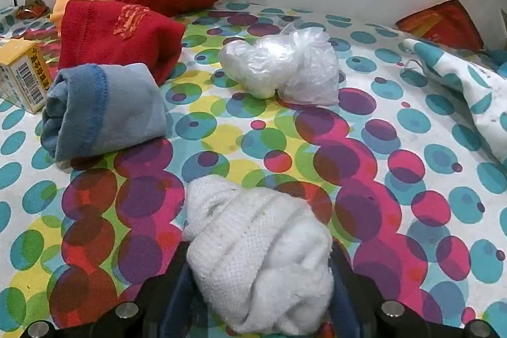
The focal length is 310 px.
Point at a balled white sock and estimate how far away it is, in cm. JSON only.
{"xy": [258, 258], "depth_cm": 9.6}
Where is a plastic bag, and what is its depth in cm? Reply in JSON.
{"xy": [283, 64], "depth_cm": 16.7}
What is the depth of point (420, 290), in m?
0.115
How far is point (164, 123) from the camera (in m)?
0.174
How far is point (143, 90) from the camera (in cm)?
15.8
